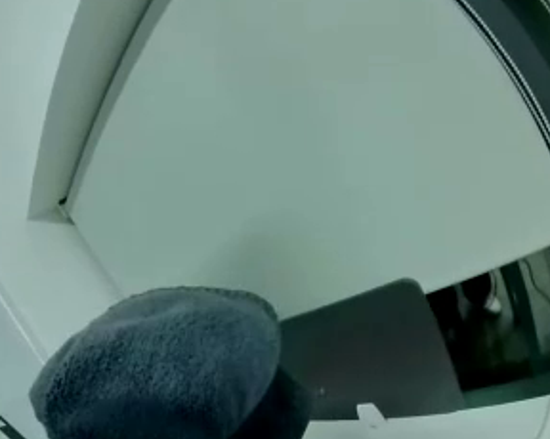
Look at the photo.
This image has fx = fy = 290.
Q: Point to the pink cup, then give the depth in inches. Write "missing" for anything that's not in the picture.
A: missing
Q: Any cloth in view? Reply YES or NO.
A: YES
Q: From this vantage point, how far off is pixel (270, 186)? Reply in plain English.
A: Around 23.4 inches.
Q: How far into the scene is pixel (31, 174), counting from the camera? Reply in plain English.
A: Depth: 29.5 inches.
